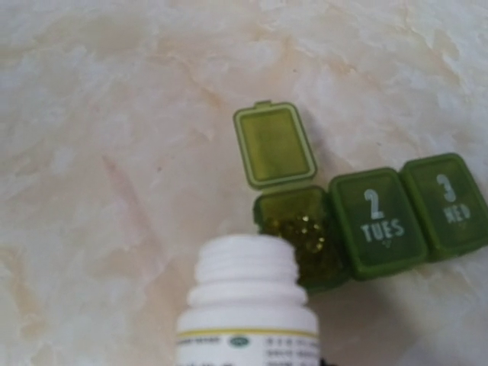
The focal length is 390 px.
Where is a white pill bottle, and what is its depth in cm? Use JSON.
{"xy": [248, 306], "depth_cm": 7.7}
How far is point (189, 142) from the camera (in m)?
0.189
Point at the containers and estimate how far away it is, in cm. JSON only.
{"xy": [366, 221], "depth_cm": 13.5}
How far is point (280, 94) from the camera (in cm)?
20.0
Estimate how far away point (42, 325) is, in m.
0.147
